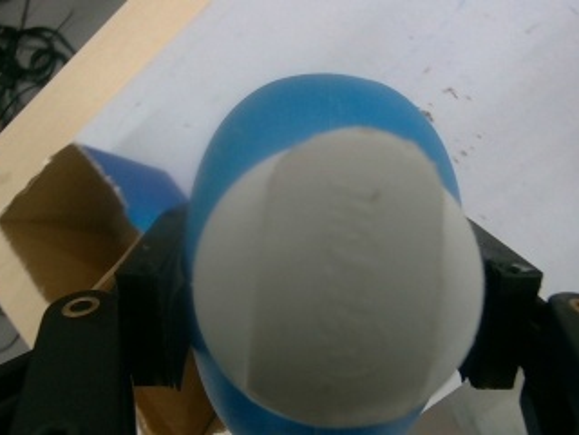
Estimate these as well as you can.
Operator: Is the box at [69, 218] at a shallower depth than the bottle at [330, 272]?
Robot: No
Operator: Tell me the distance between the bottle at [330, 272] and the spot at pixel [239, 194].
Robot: About 20 mm
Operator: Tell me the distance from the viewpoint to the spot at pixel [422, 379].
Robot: About 66 mm
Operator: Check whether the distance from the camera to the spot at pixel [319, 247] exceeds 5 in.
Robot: No
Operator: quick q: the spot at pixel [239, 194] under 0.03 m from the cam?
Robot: No
